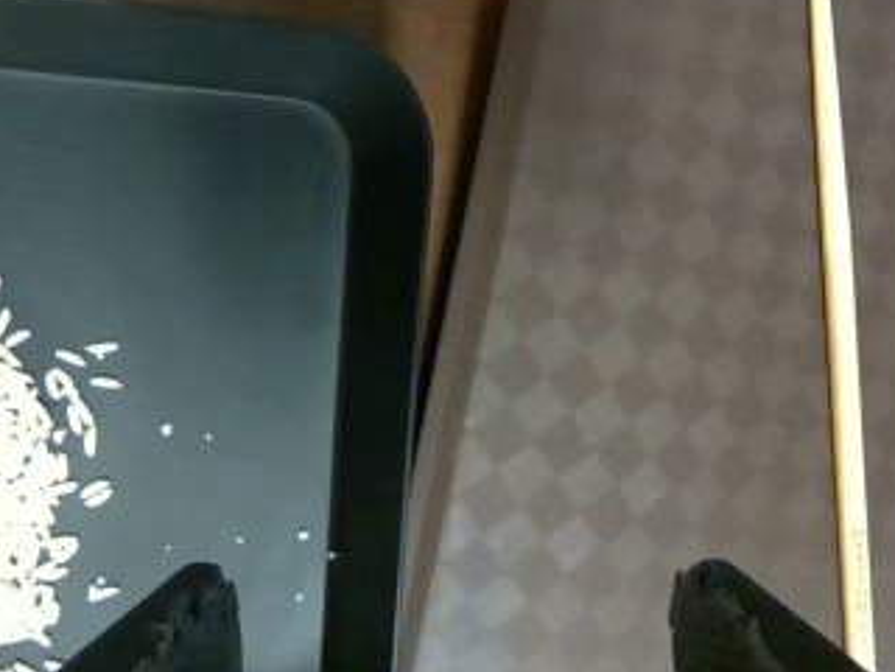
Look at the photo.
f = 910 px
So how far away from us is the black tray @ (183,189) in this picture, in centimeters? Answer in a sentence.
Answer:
The camera sees the black tray @ (183,189) at a depth of 21.2 centimetres.
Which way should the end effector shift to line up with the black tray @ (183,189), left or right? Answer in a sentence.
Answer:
The lateral correction needed for the black tray @ (183,189) is to the left.
